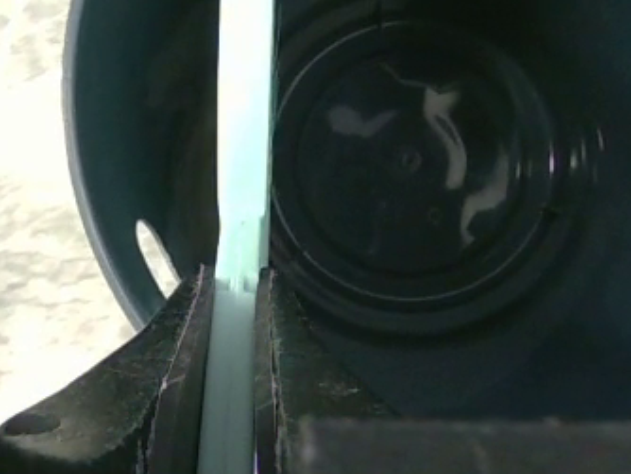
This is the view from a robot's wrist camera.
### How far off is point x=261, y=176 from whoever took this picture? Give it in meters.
Around 0.137 m.

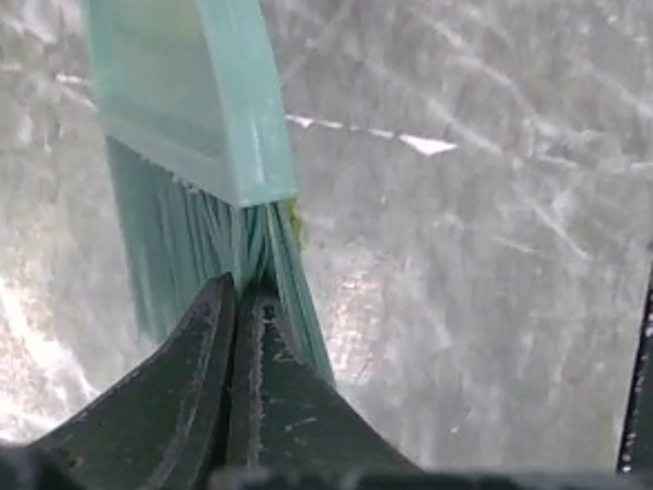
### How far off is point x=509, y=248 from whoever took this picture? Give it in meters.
Around 0.395 m.

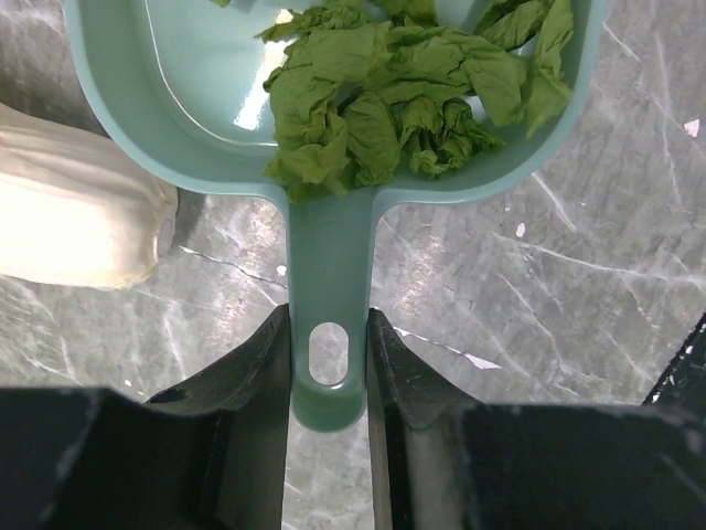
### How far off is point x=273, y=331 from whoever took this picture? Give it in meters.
Around 0.120 m.

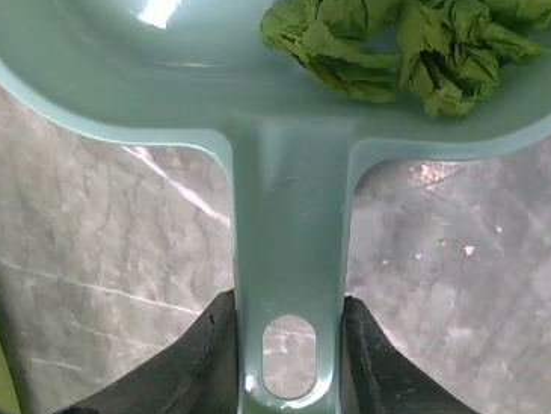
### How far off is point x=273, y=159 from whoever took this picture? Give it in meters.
Around 0.129 m.

